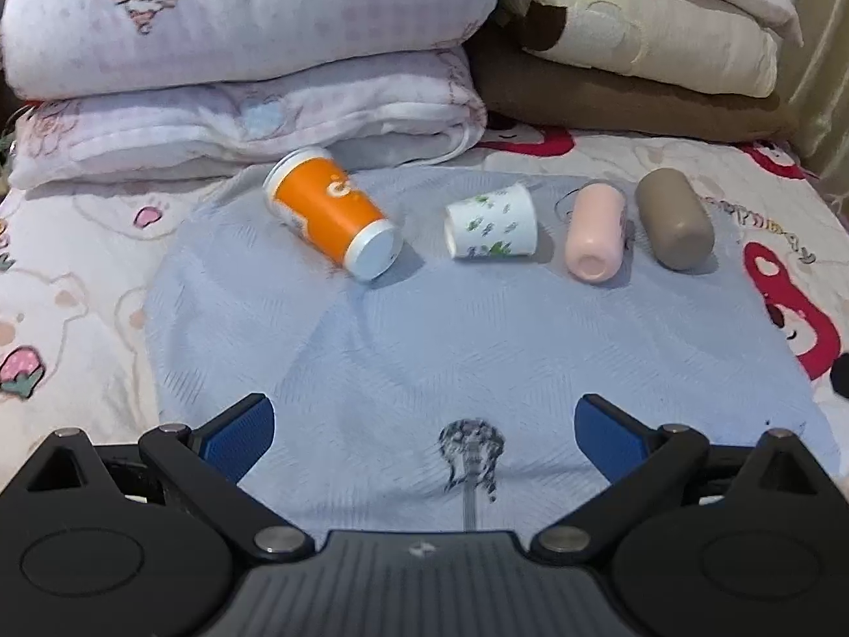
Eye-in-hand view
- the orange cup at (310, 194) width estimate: 6.9cm
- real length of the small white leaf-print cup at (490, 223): 8.9cm
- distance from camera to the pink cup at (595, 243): 44.5cm
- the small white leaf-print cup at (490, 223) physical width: 6.3cm
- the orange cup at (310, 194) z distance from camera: 44.7cm
